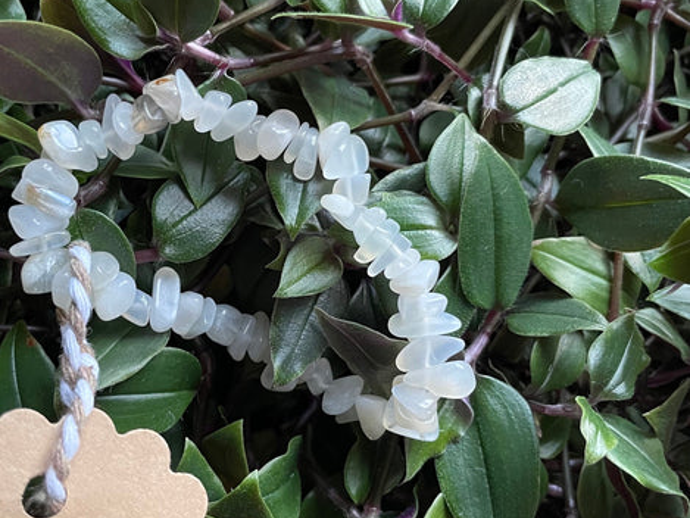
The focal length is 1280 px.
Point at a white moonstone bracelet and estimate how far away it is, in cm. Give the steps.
Pixel: (221, 318)
Endpoints: (40, 137), (472, 375)
Span in pixels = √((472 − 40)² + (375 − 137)²) = 493 px
Physical span ≈ 7.1 cm
Distance from the camera = focal length × physical span / span in pixels = 1280 × 7.1 / 493 = 18.4 cm
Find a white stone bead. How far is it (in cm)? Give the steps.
Pixel: (422, 325)
Endpoints: (389, 327), (461, 323)
Span in pixels = √((461 − 389)² + (327 − 323)²) = 72 px
Physical span ≈ 1.0 cm
Distance from the camera = focal length × physical span / span in pixels = 1280 × 1.0 / 72 = 17.8 cm
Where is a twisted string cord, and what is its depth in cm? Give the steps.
Pixel: (74, 377)
Endpoints: (53, 512), (86, 245)
Span in pixels = √((86 − 53)² + (512 − 245)²) = 269 px
Physical span ≈ 3.5 cm
Distance from the camera = focal length × physical span / span in pixels = 1280 × 3.5 / 269 = 16.7 cm
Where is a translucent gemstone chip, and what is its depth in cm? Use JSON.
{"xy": [165, 299], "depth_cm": 18.7}
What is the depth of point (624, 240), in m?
0.20
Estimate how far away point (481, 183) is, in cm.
18.9
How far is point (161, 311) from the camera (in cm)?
18.6
